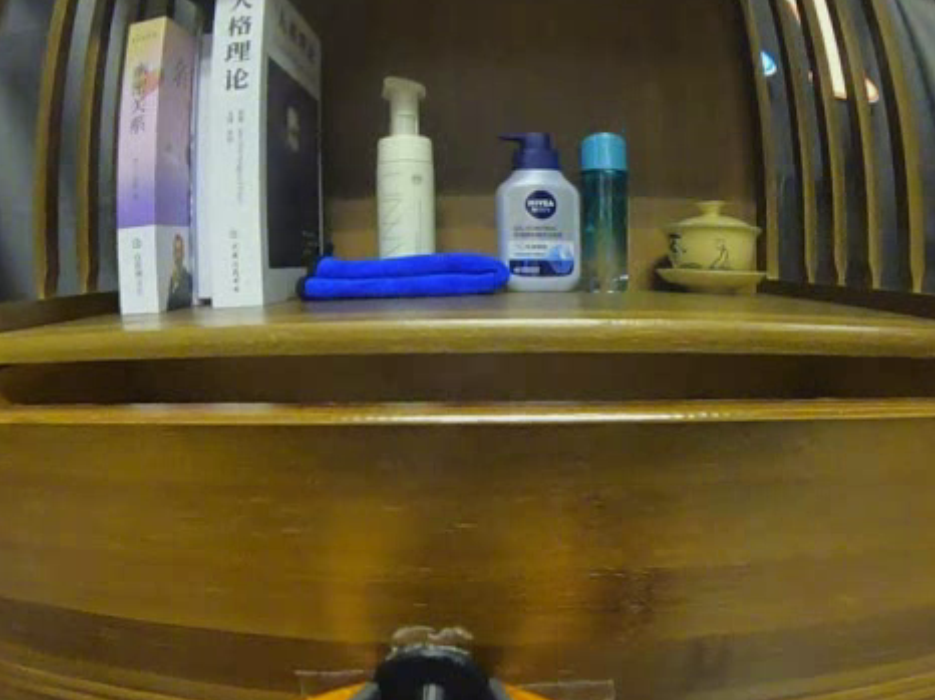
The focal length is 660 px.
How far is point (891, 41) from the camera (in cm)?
26.8
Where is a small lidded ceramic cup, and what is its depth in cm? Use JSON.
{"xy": [713, 243], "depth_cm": 45.1}
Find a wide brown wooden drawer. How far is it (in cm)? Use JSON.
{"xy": [470, 548], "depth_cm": 13.8}
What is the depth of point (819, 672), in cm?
14.3
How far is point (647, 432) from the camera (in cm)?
12.9
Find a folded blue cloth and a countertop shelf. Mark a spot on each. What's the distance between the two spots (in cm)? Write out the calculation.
Folded blue cloth: pixel (408, 275), depth ≈ 41.6 cm
Countertop shelf: pixel (550, 329), depth ≈ 23.8 cm
Gap across the image ≈ 9.6 cm
Depth gap = 41.6 − 23.8 = 17.8 cm
Straight-line distance = √(gap across the image² + depth gap²) = √(9.6² + 17.8²) = 20.2 cm
